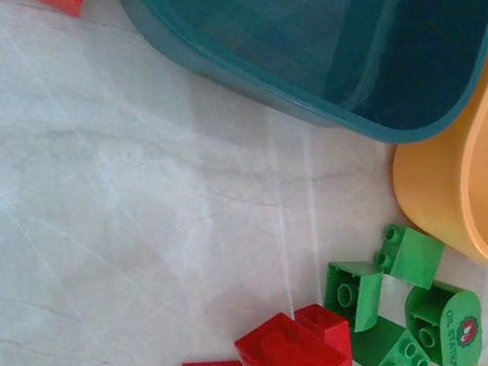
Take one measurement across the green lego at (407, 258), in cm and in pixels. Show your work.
Physical size: about 3.0 cm
Opposite edges: (400, 278), (418, 232)
Size in pixels = sqrt((418 - 400)^2 + (278 - 232)^2) = 49 px
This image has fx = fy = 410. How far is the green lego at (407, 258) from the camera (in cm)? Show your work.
Depth = focal length * physical size / size in pixels = 410 * 3.0 / 49 = 25.1 cm
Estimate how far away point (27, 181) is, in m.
0.161
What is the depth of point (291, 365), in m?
0.187
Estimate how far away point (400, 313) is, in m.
0.278
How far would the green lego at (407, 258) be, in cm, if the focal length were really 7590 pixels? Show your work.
Depth = focal length * physical size / size in pixels = 7590 * 3.0 / 49 = 464.7 cm
